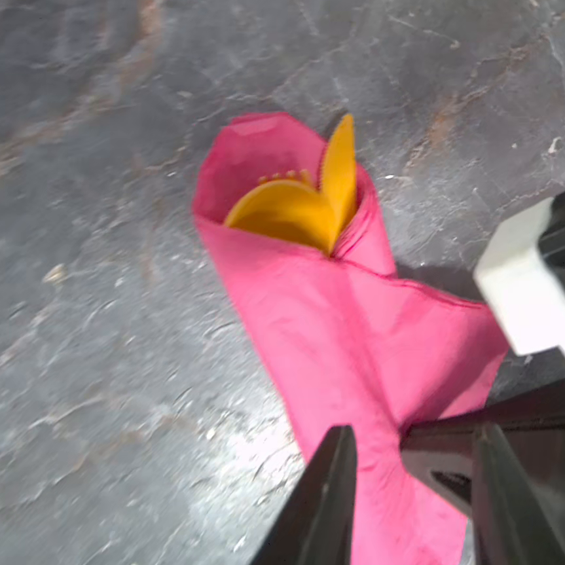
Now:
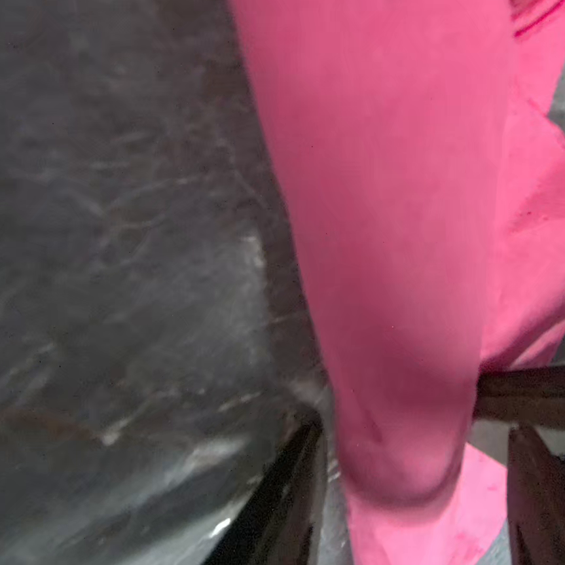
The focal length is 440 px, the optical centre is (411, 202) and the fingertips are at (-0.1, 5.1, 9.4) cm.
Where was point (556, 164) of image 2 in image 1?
[408, 296]
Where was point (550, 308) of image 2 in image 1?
[440, 377]
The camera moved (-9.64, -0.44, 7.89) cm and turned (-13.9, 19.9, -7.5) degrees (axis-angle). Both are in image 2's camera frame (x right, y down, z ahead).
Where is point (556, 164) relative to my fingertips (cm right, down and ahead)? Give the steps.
Same point in image 1: (408, 296)
Lens distortion: small
Corrected for the turn = (408, 296) rotated by (13.9, -19.9, 7.5) degrees = (244, 178)
Parallax in x = 244 - 556 = -312 px
Pixels from centre = 244 - 411 = -167 px
Depth = (focal length * move right - pixels from centre * move ahead) / parallax = (440 * (-9.64) - (-167) * 7.89) / (-312) = (-4241.6 - (-1317.63)) / (-312) = -2923.97 / (-312) = 9.4 cm
Right of the camera = (x - centre x) * depth / focal length = (556 - 411) * 9.4 / 440 = 3.1 cm
Down from the camera = (y - centre y) * depth / focal length = (164 - 202) * 9.4 / 440 = -0.8 cm
Offset = (right, down, depth) - fingertips = (3.1, -0.8, 9.4) - (-0.1, 5.1, 9.4) = (3.2, -5.9, 0.0) cm
If I closed now, would that point be between the fingertips? no
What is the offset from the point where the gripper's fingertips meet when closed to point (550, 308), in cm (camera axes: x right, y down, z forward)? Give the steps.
Same point in image 1: (440, 377)
Lens distortion: small
Corrected for the turn = (440, 377) rotated by (13.9, -19.9, 7.5) degrees = (270, 259)
Parallax in x = 270 - 550 = -280 px
Pixels from centre = 270 - 411 = -141 px
Depth = (focal length * move right - pixels from centre * move ahead) / parallax = (440 * (-9.64) - (-141) * 7.89) / (-280) = (-4241.6 - (-1112.49)) / (-280) = -3129.11 / (-280) = 11.2 cm
Right of the camera: about 3.6 cm
Down from the camera: about 2.5 cm
Offset = (right, down, depth) - fingertips = (3.6, 2.5, 11.2) - (-0.1, 5.1, 9.4) = (3.7, -2.6, 1.8) cm
If I closed now, would that point be between the fingertips? no
